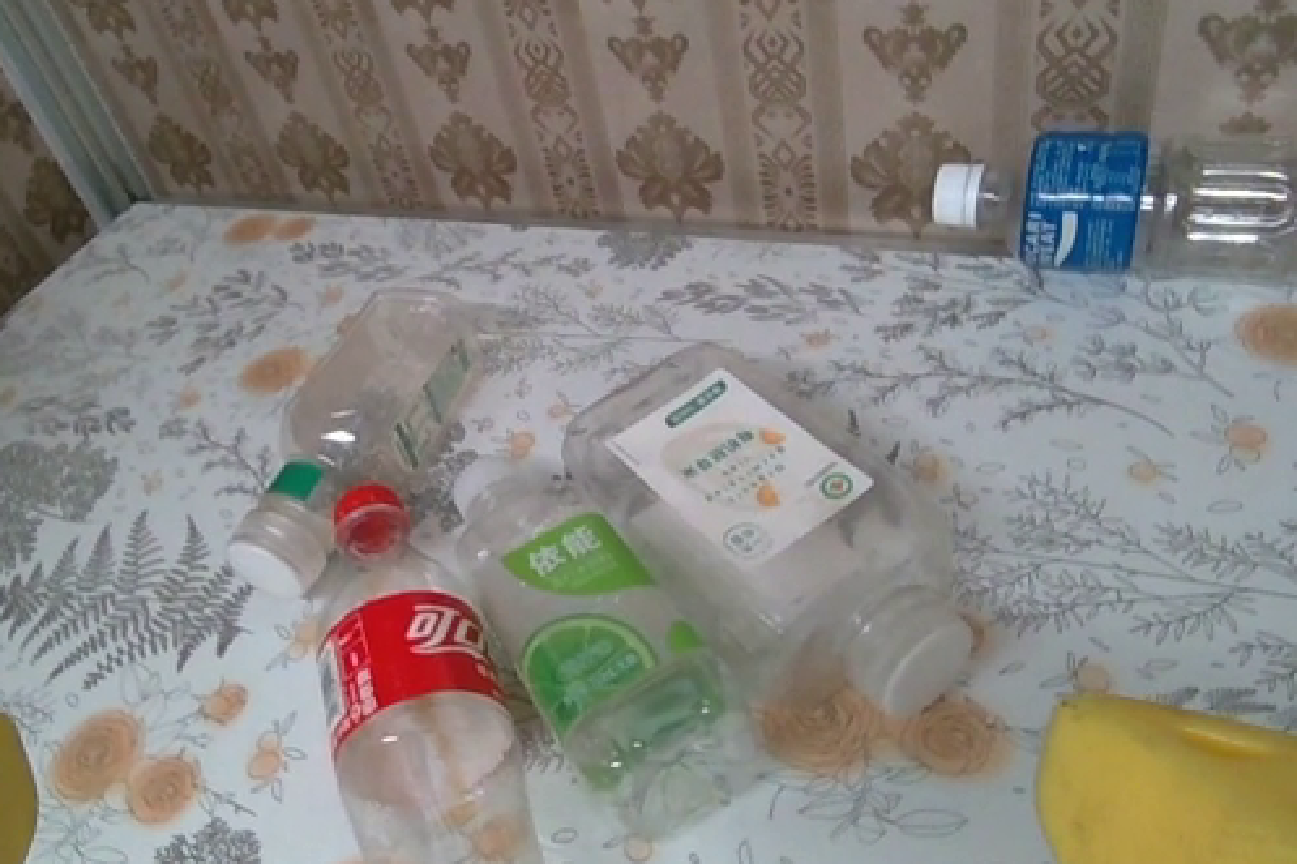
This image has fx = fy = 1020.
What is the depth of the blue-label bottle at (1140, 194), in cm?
44.6
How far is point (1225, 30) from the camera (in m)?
0.430
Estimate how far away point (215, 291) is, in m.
0.684
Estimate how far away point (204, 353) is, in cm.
62.9
